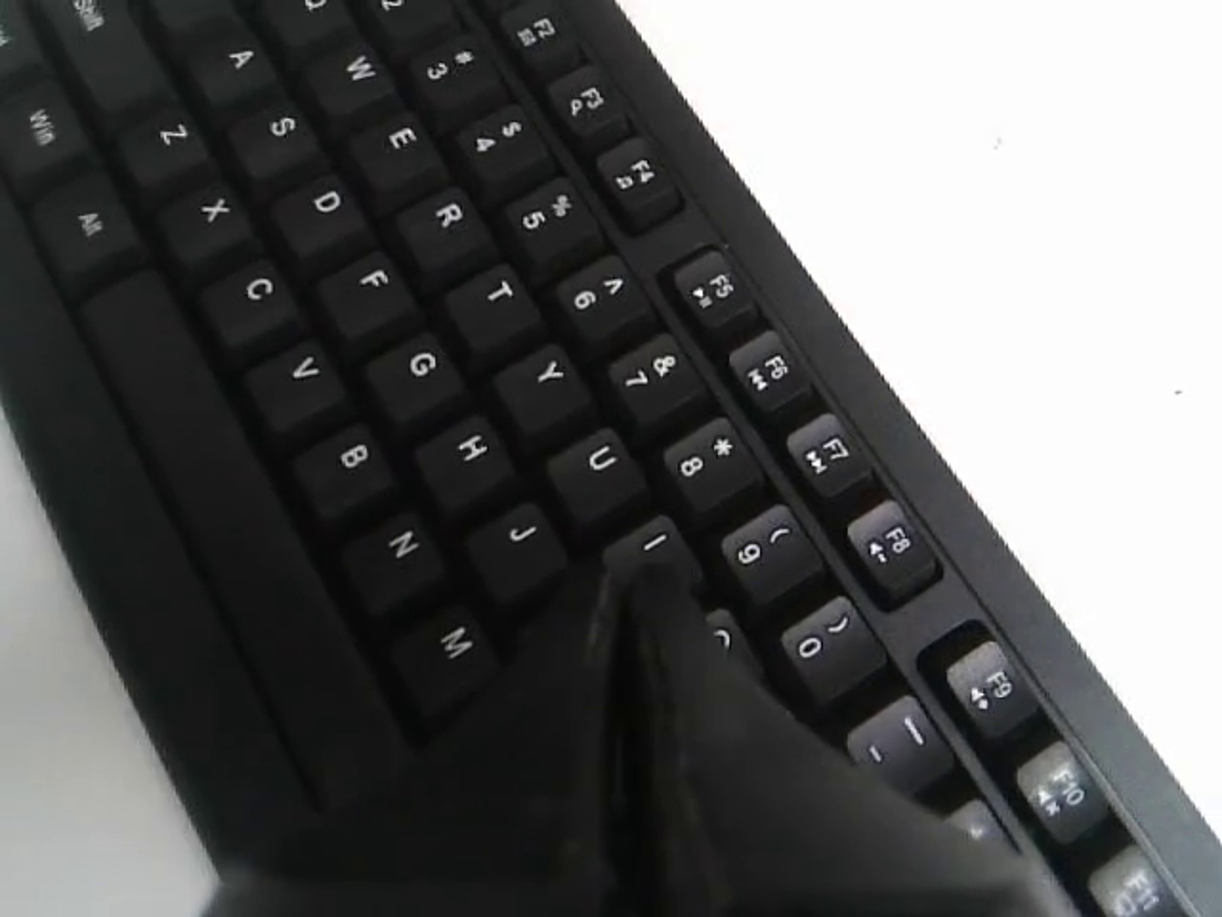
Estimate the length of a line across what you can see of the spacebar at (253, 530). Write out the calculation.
Physical size ≈ 1.7 cm
Endpoints: (198, 561), (285, 514)
Size in the image = √((285 − 198)² + (561 − 514)²) = 99 px
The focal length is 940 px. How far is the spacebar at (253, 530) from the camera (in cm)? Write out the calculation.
Depth = focal length × physical size / size in the image = 940 × 1.7 / 99 = 16.1 cm
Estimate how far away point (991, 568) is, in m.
0.168
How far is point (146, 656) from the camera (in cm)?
16.2
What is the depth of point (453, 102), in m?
0.187
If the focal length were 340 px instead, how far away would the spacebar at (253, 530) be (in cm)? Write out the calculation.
Depth = focal length × physical size / size in the image = 340 × 1.7 / 99 = 5.8 cm
